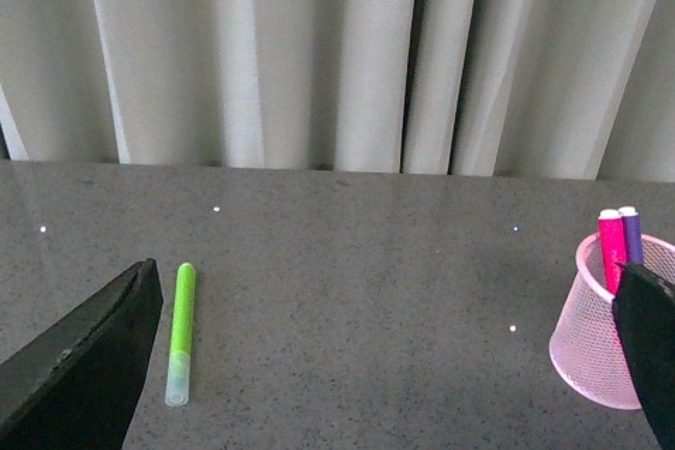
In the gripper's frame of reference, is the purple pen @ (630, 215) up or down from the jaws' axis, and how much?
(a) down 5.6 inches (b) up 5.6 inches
(a) down 5.6 inches
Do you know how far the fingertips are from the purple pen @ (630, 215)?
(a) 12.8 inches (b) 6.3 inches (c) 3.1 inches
(a) 12.8 inches
